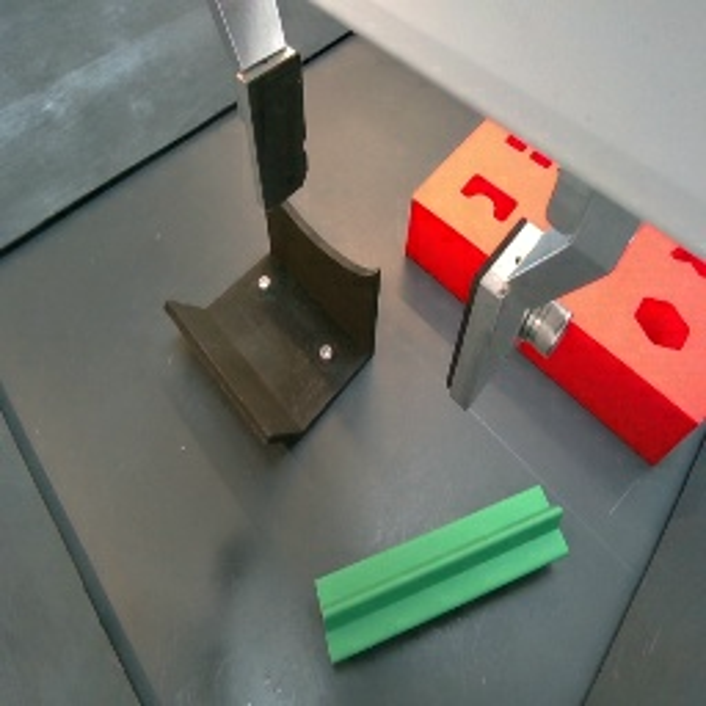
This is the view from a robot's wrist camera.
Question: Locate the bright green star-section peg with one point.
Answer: (442, 575)

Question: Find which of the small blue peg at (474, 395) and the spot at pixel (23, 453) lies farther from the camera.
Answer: Not found

